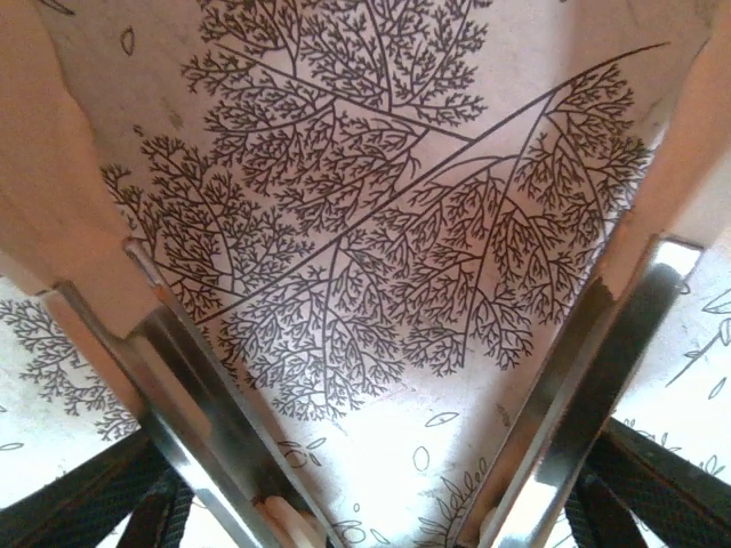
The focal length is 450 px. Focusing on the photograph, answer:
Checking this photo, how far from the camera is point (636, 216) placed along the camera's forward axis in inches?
2.85

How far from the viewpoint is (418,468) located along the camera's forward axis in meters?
0.10

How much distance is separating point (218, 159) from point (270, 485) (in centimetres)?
6.6

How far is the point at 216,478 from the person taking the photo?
0.08 metres

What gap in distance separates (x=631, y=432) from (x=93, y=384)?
0.350ft

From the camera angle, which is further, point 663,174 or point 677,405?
point 677,405

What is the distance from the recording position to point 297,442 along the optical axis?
0.333 feet

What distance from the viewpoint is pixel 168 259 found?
8.5cm

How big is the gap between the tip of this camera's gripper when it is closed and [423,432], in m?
0.01

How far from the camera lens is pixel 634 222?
0.07 meters

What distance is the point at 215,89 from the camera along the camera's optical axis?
0.07 metres

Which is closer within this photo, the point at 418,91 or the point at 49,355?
the point at 418,91

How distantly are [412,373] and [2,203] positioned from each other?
75mm

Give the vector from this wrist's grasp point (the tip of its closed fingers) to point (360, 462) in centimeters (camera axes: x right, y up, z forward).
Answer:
(-0.4, -1.1, 0.8)

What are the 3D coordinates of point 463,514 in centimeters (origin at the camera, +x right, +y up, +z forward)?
(2.4, -5.9, 11.0)

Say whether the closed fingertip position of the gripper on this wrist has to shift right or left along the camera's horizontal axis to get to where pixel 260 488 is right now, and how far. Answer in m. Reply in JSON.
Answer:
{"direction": "left", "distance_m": 0.024}

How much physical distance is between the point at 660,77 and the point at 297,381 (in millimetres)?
87

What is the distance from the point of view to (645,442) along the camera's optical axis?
0.233 feet

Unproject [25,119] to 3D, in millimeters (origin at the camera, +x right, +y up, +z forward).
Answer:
(-52, 24, 67)

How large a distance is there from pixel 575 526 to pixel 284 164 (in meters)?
0.09

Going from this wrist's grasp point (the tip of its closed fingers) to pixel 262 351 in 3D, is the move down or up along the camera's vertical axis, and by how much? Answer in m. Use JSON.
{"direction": "up", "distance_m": 0.017}

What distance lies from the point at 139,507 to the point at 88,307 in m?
0.04

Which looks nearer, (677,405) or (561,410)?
(561,410)

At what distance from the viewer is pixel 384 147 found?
77 millimetres

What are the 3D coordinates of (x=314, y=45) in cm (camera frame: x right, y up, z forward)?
(-0.8, 3.7, 7.1)
